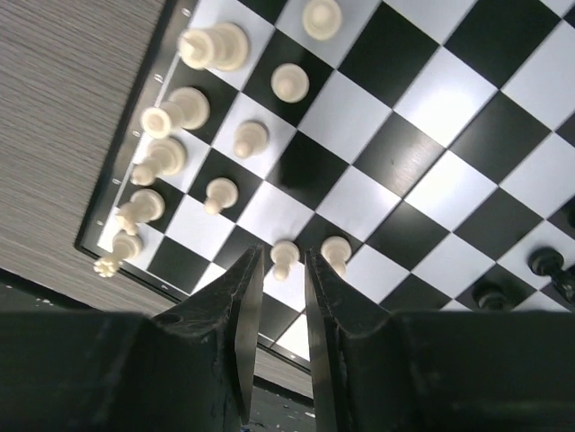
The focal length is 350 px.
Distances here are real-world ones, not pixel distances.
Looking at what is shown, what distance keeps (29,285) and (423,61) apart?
0.979 ft

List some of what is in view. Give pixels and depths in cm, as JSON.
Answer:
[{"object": "white pawn", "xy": [285, 255], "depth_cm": 19.1}]

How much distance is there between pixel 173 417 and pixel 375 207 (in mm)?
148

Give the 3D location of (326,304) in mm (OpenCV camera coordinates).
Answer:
(9, 22, 87)

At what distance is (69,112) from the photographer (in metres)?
0.194

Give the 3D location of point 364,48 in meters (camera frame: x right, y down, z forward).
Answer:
(0.032, -0.071, 0.149)

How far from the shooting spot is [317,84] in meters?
0.157

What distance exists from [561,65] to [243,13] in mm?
134

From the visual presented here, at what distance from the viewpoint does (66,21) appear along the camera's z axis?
0.173 m

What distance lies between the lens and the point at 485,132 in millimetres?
158

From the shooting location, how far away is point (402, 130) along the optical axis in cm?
16.2

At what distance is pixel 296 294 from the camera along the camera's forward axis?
8.37 inches

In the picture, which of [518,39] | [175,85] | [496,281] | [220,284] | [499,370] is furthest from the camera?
[496,281]

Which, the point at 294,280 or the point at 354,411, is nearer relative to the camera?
the point at 354,411

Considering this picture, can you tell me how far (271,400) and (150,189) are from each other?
198 millimetres

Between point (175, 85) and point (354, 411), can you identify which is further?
point (175, 85)

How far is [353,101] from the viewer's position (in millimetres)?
159

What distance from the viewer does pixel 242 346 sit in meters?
0.090
